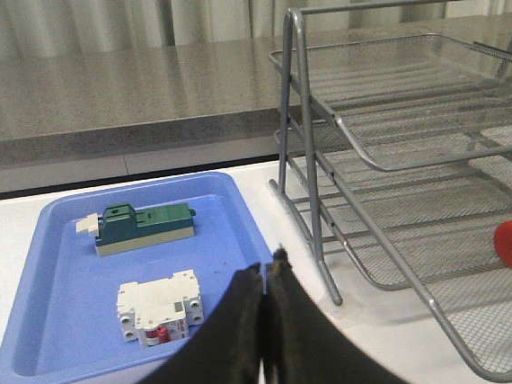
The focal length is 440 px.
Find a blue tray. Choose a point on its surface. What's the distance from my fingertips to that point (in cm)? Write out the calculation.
Where the fingertips would meet: at (260, 323), depth ≈ 11.6 cm
Blue tray: at (62, 337), depth ≈ 42.5 cm
Ahead = object depth - fingertip depth = 42.5 - 11.6 = 30.9 cm
Right of the fingertips ≈ -18.9 cm
Down from the fingertips ≈ 10.0 cm
Distance = √(ahead² + right² + down²) = √(30.9² + (-18.9)² + 10.0²) = 37.6 cm
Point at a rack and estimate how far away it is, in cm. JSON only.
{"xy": [424, 153], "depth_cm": 39.3}
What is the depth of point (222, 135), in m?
0.696
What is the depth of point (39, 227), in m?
0.550
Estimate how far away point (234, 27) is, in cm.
114.2
